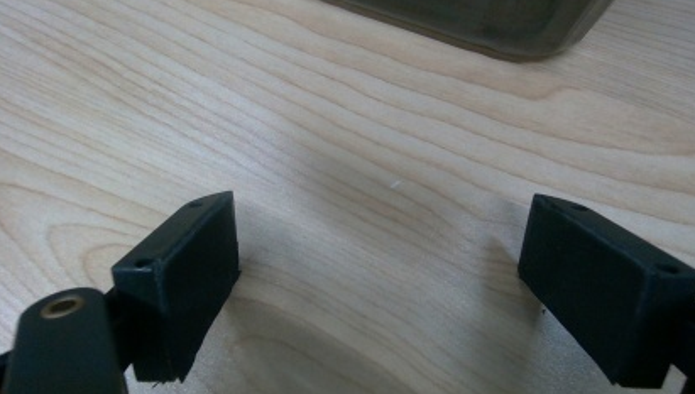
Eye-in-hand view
Let me check the distance from the spot at pixel column 158, row 146 to the spot at pixel column 301, row 305. Use cm.
=> 7.2
does the spot at pixel column 158, row 146 sit closer to the lens than the spot at pixel column 332, row 29 does
Answer yes or no.
=> yes
What's the spatial distance between the spot at pixel column 2, row 125 and the spot at pixel column 389, row 103? Use cm.
=> 13.4
Is the spot at pixel column 389, row 103 at less than 30cm from the camera? Answer yes or no.
=> yes
In this picture, how far from the camera is the spot at pixel column 70, row 161? Use cm.
=> 11.8
Give me the depth of the spot at pixel column 443, row 17. Use cm.
=> 13.7
